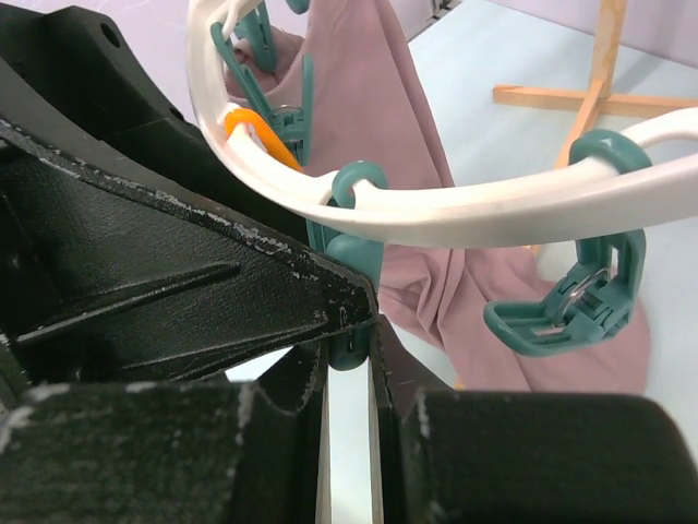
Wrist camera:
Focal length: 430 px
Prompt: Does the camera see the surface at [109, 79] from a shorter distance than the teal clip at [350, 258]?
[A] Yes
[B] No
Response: B

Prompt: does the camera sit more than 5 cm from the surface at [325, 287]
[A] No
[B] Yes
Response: B

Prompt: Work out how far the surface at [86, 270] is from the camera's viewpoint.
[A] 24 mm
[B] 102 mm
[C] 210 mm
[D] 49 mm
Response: B

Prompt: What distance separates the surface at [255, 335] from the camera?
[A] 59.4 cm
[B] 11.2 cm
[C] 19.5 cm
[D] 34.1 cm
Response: B

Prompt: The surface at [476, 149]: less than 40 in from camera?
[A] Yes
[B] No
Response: A

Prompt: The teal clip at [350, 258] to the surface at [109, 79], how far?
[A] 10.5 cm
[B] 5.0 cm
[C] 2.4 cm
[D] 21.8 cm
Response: A

